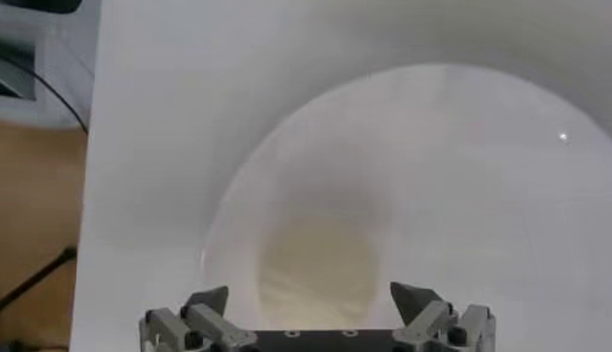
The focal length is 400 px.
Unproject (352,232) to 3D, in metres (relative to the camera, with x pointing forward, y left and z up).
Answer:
(0.274, -0.032, -0.039)

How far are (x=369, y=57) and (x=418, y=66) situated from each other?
0.038 meters

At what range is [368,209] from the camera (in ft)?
0.898

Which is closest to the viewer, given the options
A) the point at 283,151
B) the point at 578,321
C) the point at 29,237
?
the point at 283,151

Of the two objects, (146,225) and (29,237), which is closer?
(146,225)

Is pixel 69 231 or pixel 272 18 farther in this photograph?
pixel 69 231

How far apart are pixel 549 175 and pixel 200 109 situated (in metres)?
0.239

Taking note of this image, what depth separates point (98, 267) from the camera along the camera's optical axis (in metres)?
0.274

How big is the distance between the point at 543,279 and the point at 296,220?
0.592 feet

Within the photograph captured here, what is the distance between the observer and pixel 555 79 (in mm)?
282

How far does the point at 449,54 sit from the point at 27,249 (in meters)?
1.091

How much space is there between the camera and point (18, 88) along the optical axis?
29.15 inches

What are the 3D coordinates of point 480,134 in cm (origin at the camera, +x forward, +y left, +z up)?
(26.7, -11.4, 2.7)

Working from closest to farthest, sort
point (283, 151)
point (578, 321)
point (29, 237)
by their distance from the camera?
point (283, 151)
point (578, 321)
point (29, 237)

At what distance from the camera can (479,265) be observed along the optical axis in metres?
0.281

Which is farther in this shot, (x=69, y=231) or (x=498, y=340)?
(x=69, y=231)

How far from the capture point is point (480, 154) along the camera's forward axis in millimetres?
272

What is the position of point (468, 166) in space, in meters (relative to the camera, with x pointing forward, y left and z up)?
(0.274, -0.109, 0.006)

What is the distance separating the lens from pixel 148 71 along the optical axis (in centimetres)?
27.1

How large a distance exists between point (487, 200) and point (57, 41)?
792 millimetres

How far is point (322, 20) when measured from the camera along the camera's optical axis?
27.4 centimetres

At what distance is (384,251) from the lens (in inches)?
10.90
